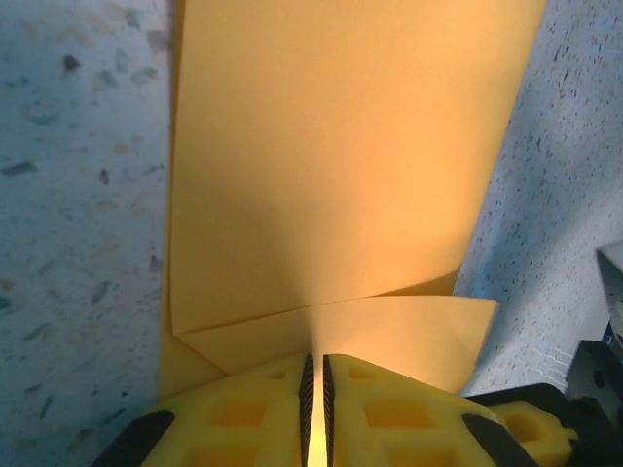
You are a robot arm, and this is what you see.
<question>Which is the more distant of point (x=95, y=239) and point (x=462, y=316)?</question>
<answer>point (x=462, y=316)</answer>
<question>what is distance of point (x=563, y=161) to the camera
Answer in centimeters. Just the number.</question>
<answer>17.8</answer>
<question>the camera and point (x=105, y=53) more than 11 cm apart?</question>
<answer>No</answer>
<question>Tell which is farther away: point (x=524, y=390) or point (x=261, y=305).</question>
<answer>point (x=524, y=390)</answer>
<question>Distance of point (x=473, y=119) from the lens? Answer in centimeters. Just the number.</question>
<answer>11.1</answer>
